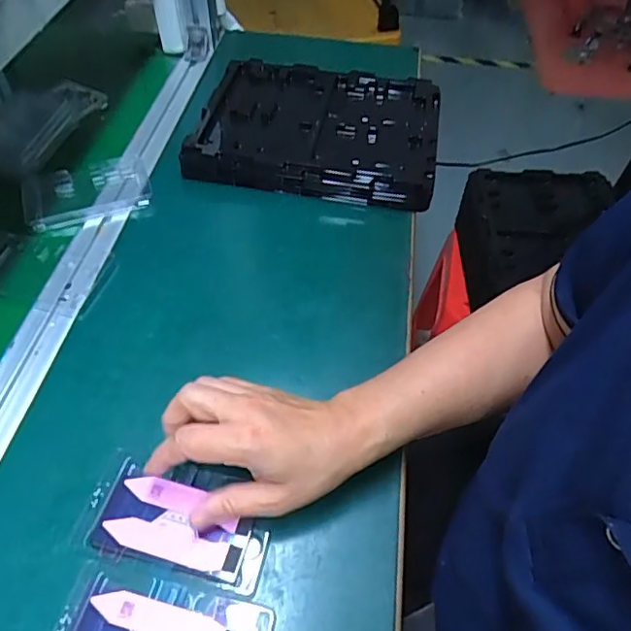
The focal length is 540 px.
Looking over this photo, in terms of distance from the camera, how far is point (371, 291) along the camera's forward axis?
528mm

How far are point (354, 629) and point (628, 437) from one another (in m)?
0.218

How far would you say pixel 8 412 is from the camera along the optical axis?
0.430 m

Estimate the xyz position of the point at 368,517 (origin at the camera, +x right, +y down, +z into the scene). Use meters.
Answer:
(0.037, 0.142, 0.380)

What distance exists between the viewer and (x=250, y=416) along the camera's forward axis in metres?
0.347

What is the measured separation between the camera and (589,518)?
0.227 m

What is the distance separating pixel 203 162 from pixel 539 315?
37.6 cm

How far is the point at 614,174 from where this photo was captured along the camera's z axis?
1039 millimetres

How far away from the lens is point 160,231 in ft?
1.836

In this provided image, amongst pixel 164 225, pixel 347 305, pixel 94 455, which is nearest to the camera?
pixel 94 455

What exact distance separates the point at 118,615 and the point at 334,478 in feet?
0.512

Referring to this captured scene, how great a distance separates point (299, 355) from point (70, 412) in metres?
0.192

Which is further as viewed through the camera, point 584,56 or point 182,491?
point 584,56

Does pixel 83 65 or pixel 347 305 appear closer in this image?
pixel 347 305

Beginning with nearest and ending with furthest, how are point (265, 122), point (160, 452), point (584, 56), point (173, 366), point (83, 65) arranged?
point (160, 452)
point (173, 366)
point (265, 122)
point (83, 65)
point (584, 56)

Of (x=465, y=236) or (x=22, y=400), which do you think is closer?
(x=22, y=400)

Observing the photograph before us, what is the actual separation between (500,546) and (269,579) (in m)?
0.155

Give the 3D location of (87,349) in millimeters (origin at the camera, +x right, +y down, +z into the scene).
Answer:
(-196, 30, 466)

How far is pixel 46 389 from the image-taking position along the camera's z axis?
44.6 cm

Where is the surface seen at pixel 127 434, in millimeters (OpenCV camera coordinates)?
(-142, 90, 409)

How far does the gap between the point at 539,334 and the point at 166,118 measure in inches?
22.73

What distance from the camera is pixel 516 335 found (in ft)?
1.327

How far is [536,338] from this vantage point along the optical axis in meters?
0.400
